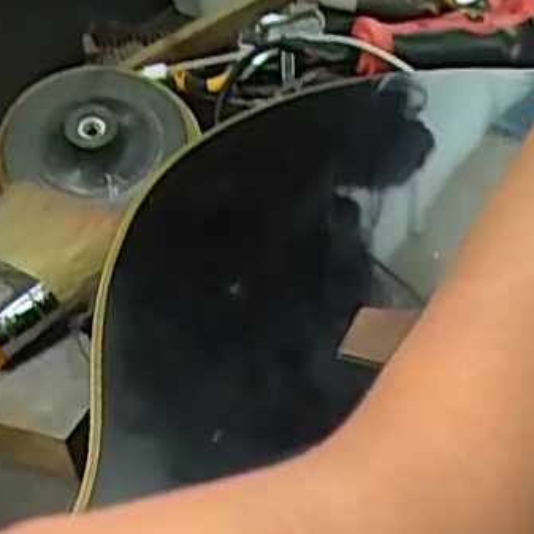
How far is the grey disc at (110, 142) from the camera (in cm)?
60.6
